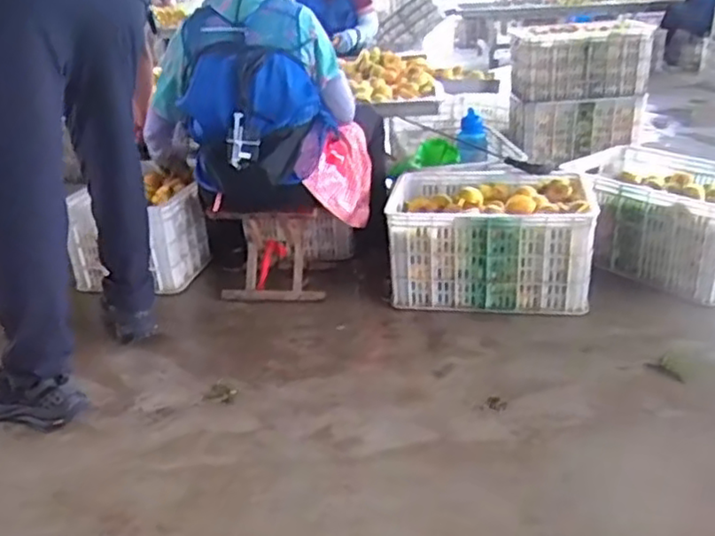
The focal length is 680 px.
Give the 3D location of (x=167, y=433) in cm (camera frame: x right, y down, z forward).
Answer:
(-39.4, 34.4, 139.9)

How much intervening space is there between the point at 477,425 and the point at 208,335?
940mm

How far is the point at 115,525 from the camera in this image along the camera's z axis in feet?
3.903

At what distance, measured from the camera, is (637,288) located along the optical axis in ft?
5.624

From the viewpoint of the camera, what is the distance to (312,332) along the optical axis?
203.2 cm

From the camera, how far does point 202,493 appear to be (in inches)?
47.66

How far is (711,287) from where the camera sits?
168.7cm

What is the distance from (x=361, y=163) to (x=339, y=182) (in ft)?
0.442

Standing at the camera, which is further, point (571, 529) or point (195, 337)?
point (195, 337)

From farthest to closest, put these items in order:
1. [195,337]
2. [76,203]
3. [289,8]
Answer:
[195,337] → [76,203] → [289,8]

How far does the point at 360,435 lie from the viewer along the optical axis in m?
1.433

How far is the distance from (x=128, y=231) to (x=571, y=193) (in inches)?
46.44

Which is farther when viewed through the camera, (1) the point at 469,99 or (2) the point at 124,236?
(1) the point at 469,99

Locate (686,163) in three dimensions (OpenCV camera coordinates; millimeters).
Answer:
(966, -307, 2001)

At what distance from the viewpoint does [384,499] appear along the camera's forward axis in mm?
1178

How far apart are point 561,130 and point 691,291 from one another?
4.047 feet

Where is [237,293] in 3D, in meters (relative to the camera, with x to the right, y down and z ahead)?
(-0.354, 0.075, 1.984)

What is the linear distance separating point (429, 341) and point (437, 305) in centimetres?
9.8

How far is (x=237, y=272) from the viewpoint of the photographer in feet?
6.434

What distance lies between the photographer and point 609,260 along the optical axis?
1.741 meters

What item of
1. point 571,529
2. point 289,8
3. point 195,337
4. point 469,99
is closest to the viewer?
point 571,529

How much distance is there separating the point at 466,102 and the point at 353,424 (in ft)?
4.702

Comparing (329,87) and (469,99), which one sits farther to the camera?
(469,99)
